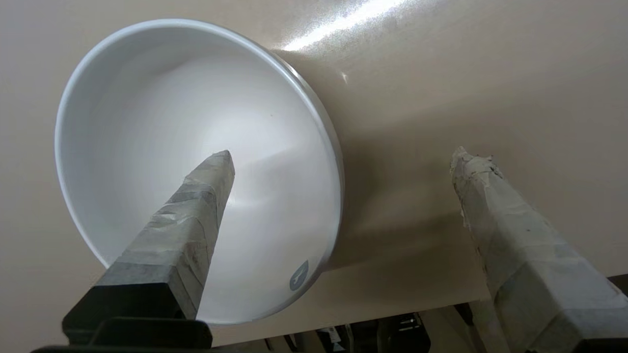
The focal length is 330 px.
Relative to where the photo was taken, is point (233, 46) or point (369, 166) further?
point (369, 166)

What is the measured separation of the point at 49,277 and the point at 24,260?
2.1 centimetres

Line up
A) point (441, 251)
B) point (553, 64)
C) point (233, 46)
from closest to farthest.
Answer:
point (233, 46), point (553, 64), point (441, 251)

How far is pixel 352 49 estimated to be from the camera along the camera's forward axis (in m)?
0.155

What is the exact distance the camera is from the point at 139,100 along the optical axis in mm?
142

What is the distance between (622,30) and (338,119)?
4.77 inches

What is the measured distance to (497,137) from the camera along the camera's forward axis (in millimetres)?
152

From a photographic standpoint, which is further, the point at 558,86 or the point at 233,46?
the point at 558,86

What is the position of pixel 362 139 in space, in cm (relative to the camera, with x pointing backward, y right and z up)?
(-16.6, 2.4, 1.9)

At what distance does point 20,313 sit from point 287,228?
25.2cm

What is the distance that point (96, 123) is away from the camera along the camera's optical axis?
0.133 metres

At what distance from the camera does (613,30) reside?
0.131m

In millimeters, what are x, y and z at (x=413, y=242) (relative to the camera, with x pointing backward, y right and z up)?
(-174, 53, -35)

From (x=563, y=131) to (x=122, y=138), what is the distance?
7.67 inches

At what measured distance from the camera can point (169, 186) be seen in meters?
0.166

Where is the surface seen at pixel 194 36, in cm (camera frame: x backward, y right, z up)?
(-11.4, -4.1, 4.8)

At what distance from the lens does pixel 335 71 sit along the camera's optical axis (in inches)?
6.28

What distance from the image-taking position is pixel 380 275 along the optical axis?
7.21 inches

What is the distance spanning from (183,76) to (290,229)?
84 mm

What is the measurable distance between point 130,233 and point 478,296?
176 mm

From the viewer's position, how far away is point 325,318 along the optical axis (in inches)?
7.82

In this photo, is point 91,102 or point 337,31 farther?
point 337,31

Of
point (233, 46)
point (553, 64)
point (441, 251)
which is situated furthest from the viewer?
point (441, 251)
